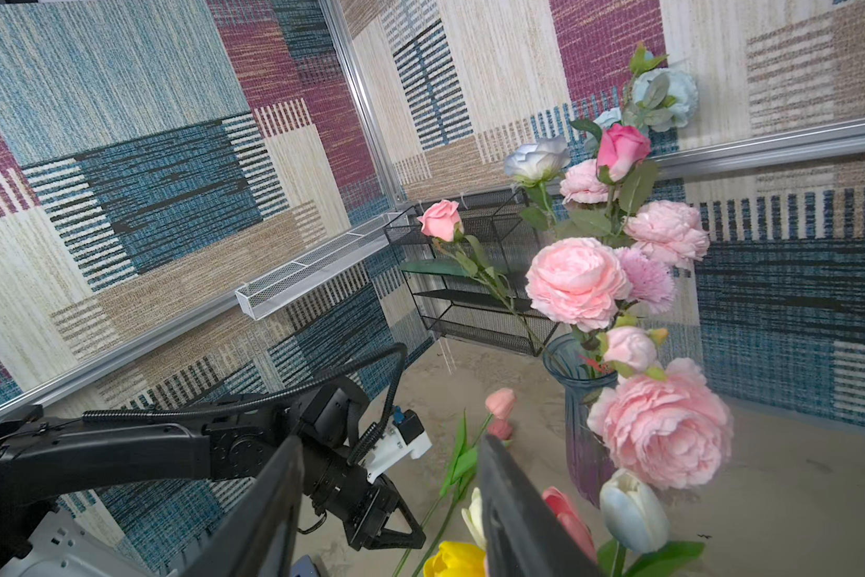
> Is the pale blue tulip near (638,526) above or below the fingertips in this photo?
below
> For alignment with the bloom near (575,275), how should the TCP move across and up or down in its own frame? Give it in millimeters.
145 mm to the right, 47 mm down
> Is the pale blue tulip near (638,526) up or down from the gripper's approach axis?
down
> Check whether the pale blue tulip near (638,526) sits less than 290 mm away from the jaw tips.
yes
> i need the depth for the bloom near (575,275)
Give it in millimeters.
280 mm
